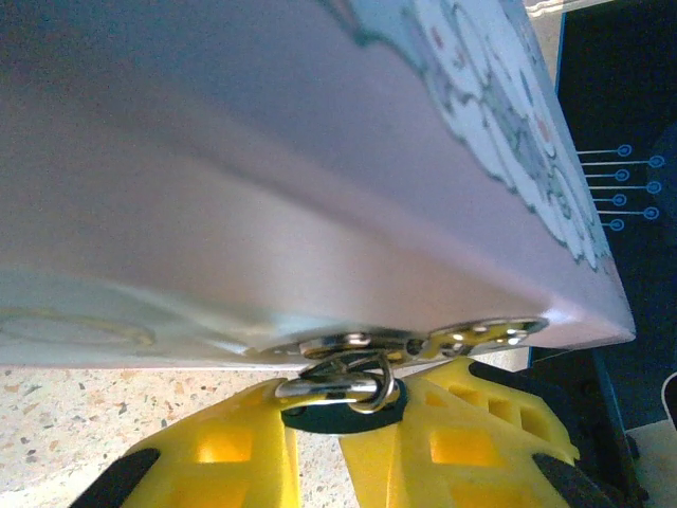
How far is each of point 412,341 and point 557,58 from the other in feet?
2.231

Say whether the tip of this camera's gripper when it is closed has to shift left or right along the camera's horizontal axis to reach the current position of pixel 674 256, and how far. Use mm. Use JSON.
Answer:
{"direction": "right", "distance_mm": 460}

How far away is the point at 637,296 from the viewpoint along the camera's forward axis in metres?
0.579

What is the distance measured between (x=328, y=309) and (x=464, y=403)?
0.037 m

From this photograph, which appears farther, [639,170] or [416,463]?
[639,170]

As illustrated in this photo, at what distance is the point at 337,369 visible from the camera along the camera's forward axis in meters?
0.079

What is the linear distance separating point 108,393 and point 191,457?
0.252 feet

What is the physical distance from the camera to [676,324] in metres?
0.552

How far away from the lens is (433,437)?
0.223 feet

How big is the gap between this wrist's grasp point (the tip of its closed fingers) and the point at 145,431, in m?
0.081

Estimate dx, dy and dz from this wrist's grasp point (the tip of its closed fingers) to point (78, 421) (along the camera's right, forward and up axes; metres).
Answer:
(-0.076, 0.025, -0.014)

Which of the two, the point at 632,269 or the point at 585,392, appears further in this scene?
the point at 632,269

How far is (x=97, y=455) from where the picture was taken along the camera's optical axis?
123 mm

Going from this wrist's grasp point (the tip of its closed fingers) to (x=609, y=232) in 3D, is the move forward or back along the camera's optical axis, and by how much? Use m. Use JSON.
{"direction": "forward", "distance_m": 0.513}

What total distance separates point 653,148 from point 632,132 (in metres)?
0.037

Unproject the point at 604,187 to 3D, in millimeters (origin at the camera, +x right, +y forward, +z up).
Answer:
(401, 614, 99)

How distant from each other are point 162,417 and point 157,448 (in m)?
0.087

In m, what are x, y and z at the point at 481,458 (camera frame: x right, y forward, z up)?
(0.025, 0.071, -0.036)

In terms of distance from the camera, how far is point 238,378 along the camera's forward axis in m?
0.165

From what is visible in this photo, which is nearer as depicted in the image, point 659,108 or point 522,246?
point 522,246

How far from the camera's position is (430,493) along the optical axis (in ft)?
0.200

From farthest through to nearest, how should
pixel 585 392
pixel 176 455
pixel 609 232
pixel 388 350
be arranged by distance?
pixel 609 232 > pixel 585 392 > pixel 388 350 > pixel 176 455

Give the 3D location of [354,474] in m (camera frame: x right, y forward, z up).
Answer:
(0.005, 0.113, -0.061)

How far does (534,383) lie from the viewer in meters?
0.132

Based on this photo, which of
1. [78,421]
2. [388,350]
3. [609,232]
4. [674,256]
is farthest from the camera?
[609,232]

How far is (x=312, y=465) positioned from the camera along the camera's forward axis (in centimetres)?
20.8
